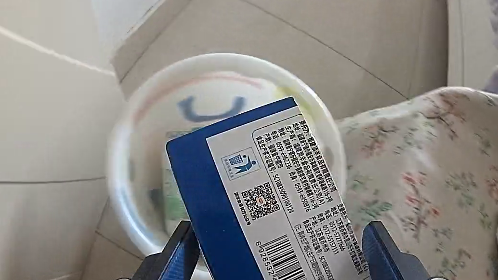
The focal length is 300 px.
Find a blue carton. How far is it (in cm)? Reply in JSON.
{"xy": [266, 225], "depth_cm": 10.7}
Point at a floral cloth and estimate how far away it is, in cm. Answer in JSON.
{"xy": [427, 172], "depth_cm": 26.5}
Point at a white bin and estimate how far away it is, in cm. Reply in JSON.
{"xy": [133, 157], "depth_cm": 23.8}
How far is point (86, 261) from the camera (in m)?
0.409
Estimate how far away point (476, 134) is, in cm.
30.1
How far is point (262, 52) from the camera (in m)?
0.648
